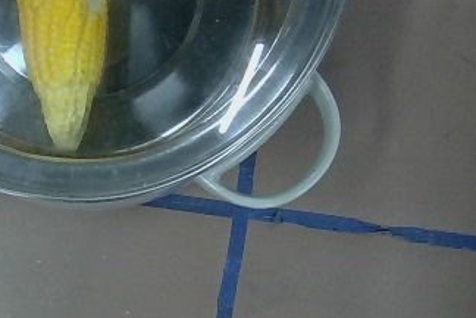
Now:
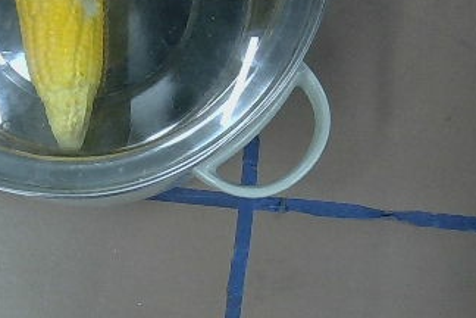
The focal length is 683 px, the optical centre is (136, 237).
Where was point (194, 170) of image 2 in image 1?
[199, 176]
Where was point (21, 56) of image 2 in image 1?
[17, 50]
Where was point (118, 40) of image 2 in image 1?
[117, 39]
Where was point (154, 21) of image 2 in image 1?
[156, 21]
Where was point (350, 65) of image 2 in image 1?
[351, 76]
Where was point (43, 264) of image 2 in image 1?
[29, 268]
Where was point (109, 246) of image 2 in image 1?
[98, 252]
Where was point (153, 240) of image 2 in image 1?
[144, 247]
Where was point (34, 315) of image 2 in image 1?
out of view
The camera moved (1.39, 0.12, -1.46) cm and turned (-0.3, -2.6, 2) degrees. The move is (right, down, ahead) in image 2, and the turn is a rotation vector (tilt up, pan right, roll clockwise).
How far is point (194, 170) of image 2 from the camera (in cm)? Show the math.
Same point in image 1: (199, 176)
Lens distortion: small
With the camera's turn undone = (199, 176) rotated by (0.3, 2.6, -2) degrees = (228, 169)
Shift in x = 228 − 194 = 34 px
Pixels from centre = 228 − 136 = 92 px
Depth = (focal length × move right − pixels from centre × move ahead) ÷ shift = (683 × 1.39 − 92 × (-1.46)) ÷ 34 = (949.37 − (-134.32)) ÷ 34 = 1083.69 ÷ 34 = 31.9 cm
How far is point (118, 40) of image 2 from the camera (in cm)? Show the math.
Same point in image 1: (117, 39)
Lens distortion: small
With the camera's turn undone = (117, 39) rotated by (0.3, 2.6, -2) degrees = (141, 35)
Shift in x = 141 − 118 = 23 px
Pixels from centre = 141 − 136 = 5 px
Depth = (focal length × move right − pixels from centre × move ahead) ÷ shift = (683 × 1.39 − 5 × (-1.46)) ÷ 23 = (949.37 − (-7.3)) ÷ 23 = 956.67 ÷ 23 = 41.6 cm
